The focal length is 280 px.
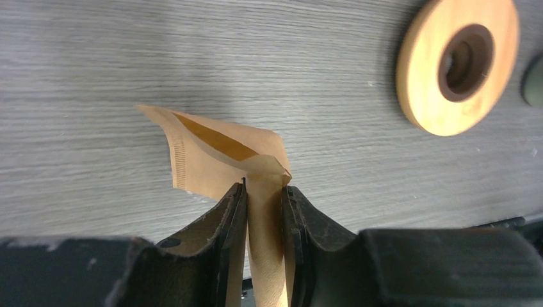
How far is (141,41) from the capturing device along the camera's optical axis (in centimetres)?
16.3

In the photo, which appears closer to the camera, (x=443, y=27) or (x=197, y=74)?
(x=197, y=74)

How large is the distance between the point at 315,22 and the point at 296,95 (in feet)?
0.173

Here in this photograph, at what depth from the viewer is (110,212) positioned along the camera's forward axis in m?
0.190

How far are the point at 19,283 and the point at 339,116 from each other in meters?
0.220

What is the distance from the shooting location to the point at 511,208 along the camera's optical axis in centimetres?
37.5

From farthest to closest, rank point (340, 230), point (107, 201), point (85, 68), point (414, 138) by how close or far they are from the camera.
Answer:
point (414, 138), point (107, 201), point (85, 68), point (340, 230)

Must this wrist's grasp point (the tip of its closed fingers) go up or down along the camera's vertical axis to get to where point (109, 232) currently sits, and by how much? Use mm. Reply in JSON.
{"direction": "down", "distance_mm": 37}

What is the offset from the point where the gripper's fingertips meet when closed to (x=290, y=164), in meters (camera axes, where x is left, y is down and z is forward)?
(-0.019, -0.010, 0.078)

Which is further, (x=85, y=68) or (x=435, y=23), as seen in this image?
(x=435, y=23)

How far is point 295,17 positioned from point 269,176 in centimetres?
12.3

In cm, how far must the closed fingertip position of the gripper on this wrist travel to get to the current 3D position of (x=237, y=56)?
9.3

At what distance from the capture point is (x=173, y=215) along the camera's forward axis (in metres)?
0.207

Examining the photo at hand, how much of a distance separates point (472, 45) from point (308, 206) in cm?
22.9

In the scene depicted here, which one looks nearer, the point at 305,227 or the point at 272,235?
the point at 305,227

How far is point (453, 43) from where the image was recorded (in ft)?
0.699

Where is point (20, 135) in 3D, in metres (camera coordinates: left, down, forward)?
(0.145, -0.010, 0.158)

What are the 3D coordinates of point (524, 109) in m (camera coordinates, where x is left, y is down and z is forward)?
(-0.289, -0.051, 0.312)

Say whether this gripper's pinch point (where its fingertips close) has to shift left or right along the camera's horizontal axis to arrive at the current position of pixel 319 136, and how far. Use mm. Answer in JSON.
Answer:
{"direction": "right", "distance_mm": 43}

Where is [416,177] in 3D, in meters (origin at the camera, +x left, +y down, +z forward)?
(-0.151, 0.024, 0.287)

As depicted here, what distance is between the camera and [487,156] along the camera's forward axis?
31.8 centimetres

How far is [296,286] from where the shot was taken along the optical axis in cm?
7.8

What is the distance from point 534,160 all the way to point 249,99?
1.290 feet

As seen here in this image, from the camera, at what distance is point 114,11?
0.504ft

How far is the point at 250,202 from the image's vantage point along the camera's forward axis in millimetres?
125

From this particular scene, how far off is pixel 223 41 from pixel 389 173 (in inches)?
7.69

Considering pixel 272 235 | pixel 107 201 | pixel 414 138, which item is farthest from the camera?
pixel 414 138
